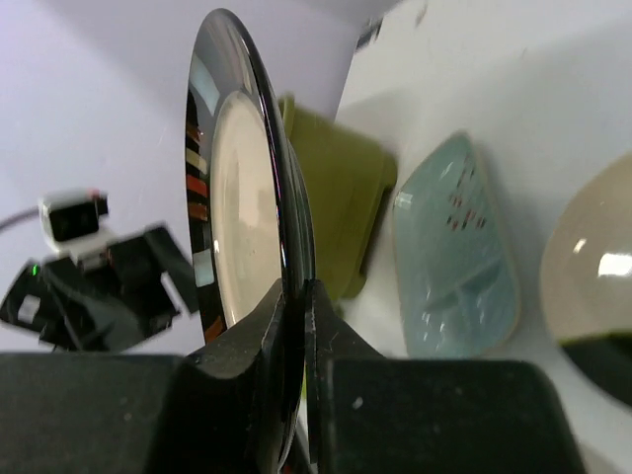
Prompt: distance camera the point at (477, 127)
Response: around 38.9 centimeters

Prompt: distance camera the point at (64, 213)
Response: around 35.1 centimeters

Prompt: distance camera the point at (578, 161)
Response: around 27.6 centimeters

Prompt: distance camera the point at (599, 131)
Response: around 26.5 centimeters

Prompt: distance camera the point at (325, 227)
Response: around 47.7 centimeters

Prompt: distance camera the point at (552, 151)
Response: around 29.8 centimeters

